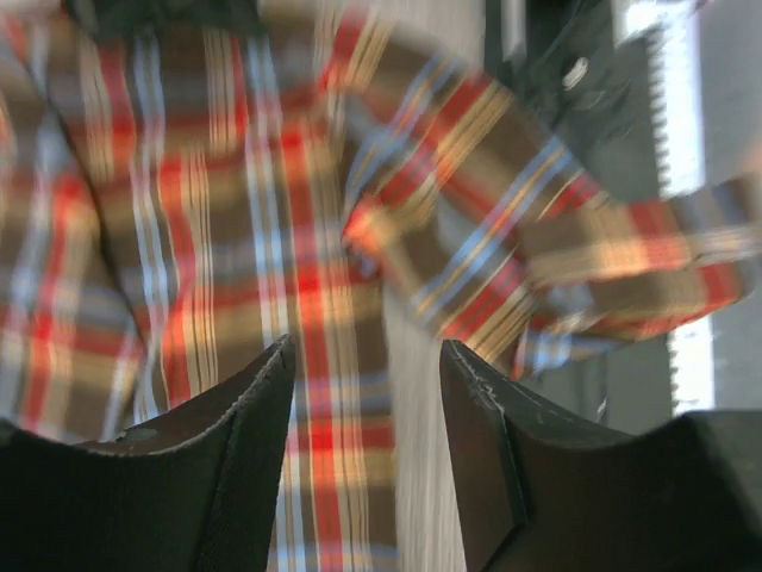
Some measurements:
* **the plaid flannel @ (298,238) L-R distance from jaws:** 6 cm to the left
